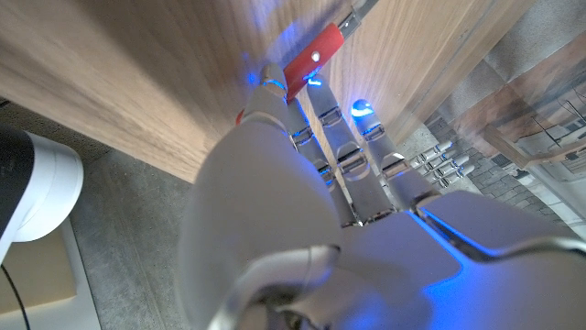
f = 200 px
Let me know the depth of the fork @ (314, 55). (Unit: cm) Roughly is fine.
About 13 cm from the camera.
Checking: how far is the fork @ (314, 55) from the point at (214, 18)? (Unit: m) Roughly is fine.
roughly 0.06 m
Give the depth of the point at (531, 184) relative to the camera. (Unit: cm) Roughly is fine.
Approximately 67 cm.
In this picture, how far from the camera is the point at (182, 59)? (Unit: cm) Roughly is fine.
It's roughly 10 cm from the lens.
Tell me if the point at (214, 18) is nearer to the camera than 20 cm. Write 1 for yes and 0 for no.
1
